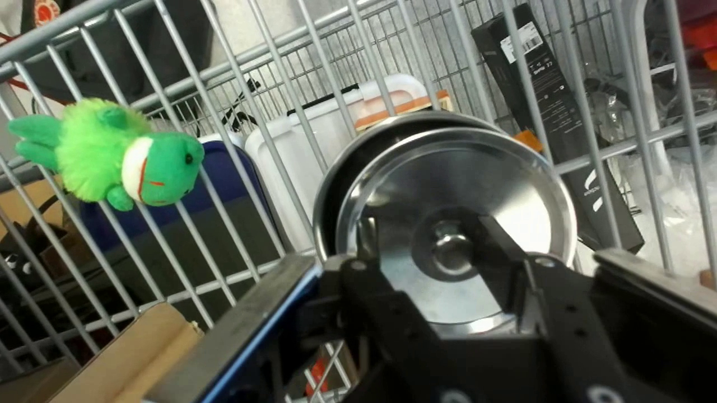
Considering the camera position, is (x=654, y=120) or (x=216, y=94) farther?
(x=216, y=94)

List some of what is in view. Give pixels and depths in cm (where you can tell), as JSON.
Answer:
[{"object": "green plush toy", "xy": [111, 150], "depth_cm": 18.8}, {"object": "pan", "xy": [334, 190]}, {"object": "silver lid", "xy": [448, 168], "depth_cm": 17.2}]

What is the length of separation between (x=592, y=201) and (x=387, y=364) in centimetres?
70.6

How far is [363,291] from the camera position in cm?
10.5

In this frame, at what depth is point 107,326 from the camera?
25.2cm

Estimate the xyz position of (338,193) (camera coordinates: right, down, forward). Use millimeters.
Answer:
(-9, -4, 187)

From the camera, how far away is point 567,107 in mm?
633

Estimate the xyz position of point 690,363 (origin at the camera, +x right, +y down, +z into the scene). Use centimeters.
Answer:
(7.9, 3.8, 9.8)

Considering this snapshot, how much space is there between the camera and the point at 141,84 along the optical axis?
0.814m

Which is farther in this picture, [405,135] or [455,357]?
[405,135]

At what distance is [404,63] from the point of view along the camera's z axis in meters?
0.826

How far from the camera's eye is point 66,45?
216 millimetres

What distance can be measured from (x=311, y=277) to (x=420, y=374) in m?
0.052

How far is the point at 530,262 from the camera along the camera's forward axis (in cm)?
13.1

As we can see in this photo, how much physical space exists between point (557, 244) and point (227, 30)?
87.7cm

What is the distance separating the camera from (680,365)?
101 millimetres

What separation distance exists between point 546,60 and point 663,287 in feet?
1.919

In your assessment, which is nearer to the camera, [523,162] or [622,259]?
[622,259]
